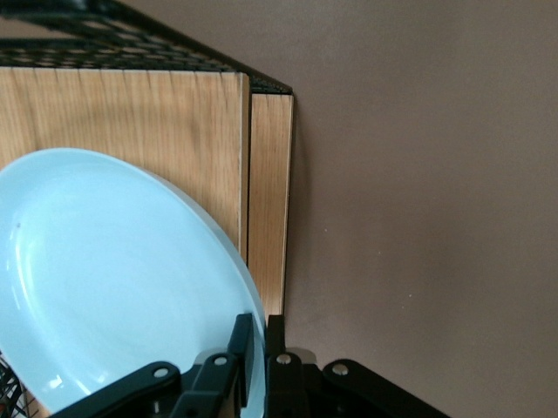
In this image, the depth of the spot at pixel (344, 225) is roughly 32cm.
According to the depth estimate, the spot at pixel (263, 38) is 29cm from the camera.
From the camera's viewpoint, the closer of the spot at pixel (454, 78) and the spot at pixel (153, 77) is the spot at pixel (153, 77).
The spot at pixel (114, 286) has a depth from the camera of 18cm.
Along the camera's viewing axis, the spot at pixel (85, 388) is 19cm out.
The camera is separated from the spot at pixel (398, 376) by 36cm.
